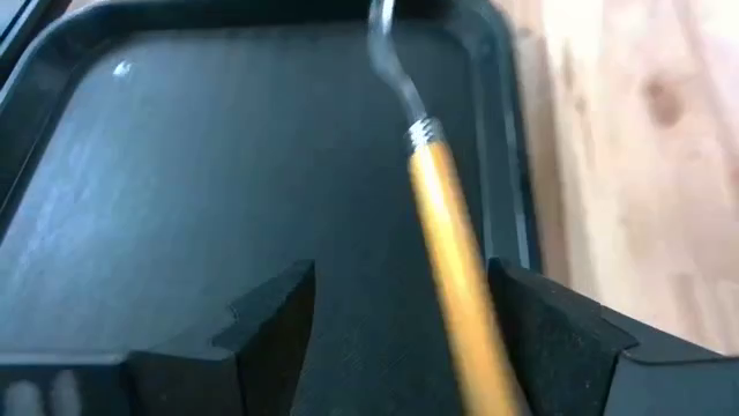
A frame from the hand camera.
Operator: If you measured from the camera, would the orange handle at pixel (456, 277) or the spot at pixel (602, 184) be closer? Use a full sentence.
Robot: For the orange handle at pixel (456, 277) versus the spot at pixel (602, 184), closer to the camera is the orange handle at pixel (456, 277).
